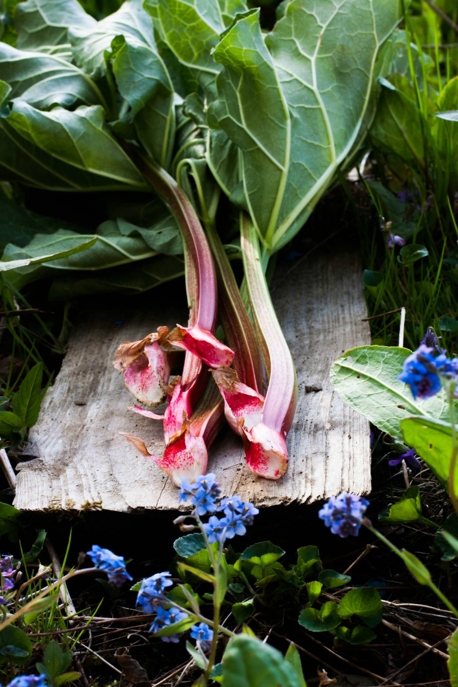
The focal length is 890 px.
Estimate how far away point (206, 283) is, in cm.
65.1
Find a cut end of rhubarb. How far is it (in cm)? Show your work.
Pixel: (145, 367)
Opposite edges: (143, 339), (149, 407)
Span in pixels = √((149 - 143)² + (407 - 339)²) = 68 px
Actual span ≈ 4.7 cm
Depth = focal length × actual span / span in pixels = 890 × 4.7 / 68 = 61.5 cm
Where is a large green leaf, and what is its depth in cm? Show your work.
Pixel: (245, 121)
Opposite edges: (239, 18), (268, 239)
Span in pixels = √((268 - 239)² + (239 - 18)²) = 223 px
Actual span ≈ 16.4 cm
Depth = focal length × actual span / span in pixels = 890 × 16.4 / 223 = 65.5 cm
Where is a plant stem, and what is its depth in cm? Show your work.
Pixel: (271, 336)
Opposite edges: (242, 213), (287, 429)
Span in pixels = √((287 - 242)² + (429 - 213)²) = 221 px
Actual span ≈ 14.9 cm
Depth = focal length × actual span / span in pixels = 890 × 14.9 / 221 = 60.0 cm
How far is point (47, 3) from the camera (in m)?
0.800
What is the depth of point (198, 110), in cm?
73.5
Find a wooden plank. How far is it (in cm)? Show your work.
Pixel: (135, 479)
Opposite edges: (20, 465), (369, 341)
Span in pixels = √((369 - 20)² + (465 - 341)²) = 370 px
Actual span ≈ 25.0 cm
Depth = focal length × actual span / span in pixels = 890 × 25.0 / 370 = 60.1 cm
